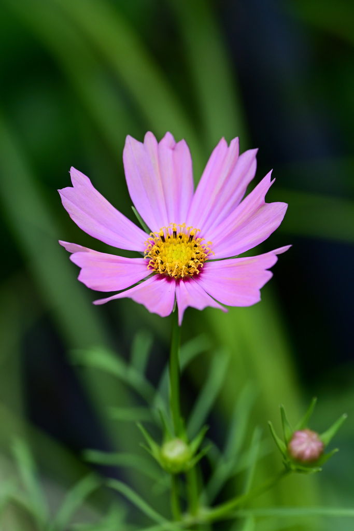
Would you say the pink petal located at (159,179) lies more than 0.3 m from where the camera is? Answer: Nope.
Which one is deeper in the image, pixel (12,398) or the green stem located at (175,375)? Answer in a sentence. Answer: Pixel (12,398) sits farther back.
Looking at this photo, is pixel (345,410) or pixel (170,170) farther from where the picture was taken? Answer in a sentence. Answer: The farther one is pixel (345,410).
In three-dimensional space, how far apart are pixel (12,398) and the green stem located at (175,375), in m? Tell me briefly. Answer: Just about 0.150 m.
